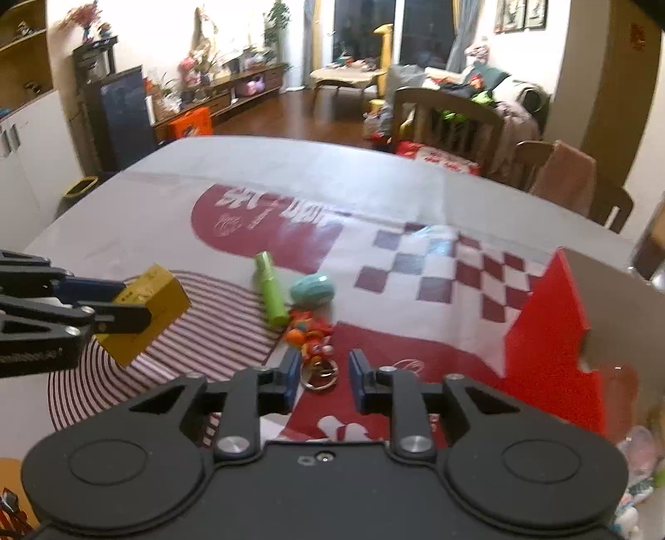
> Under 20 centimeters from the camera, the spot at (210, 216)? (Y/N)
N
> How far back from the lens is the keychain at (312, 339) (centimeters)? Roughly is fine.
Roughly 24 centimeters
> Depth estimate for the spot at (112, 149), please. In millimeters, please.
Roughly 1647 millimeters
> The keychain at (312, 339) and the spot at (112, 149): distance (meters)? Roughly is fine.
Roughly 2.28 meters
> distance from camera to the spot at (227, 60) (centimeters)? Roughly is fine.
Roughly 270 centimeters
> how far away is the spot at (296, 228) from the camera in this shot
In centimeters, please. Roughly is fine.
Roughly 35 centimeters
